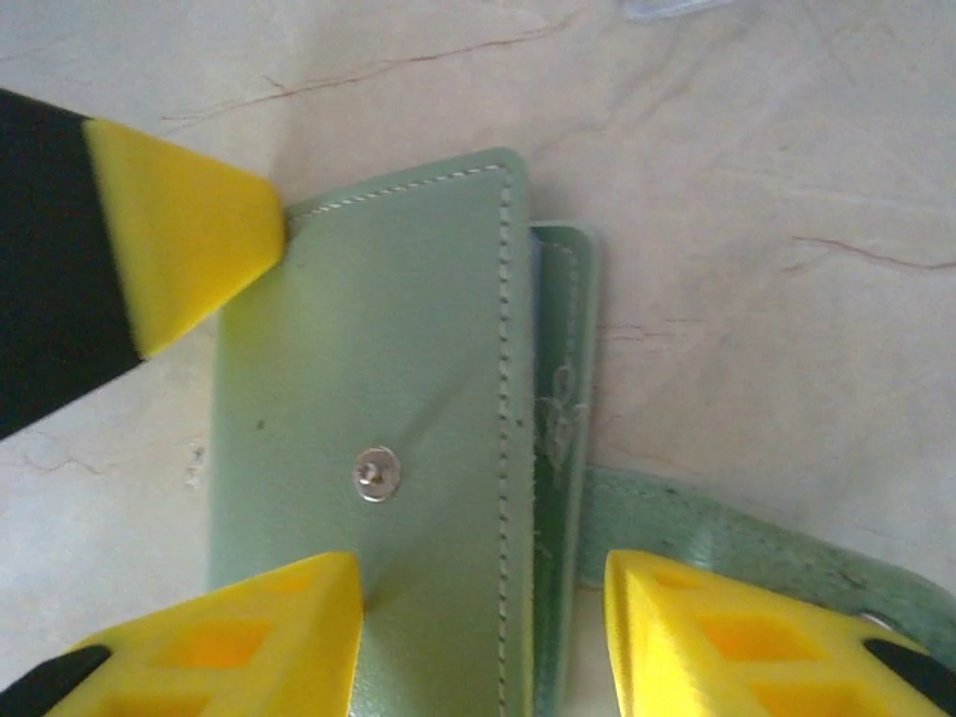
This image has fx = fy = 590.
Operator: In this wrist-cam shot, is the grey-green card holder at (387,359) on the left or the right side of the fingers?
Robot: left
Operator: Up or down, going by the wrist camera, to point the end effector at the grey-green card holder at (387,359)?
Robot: up
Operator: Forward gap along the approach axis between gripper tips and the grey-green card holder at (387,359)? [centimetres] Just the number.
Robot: 2.3
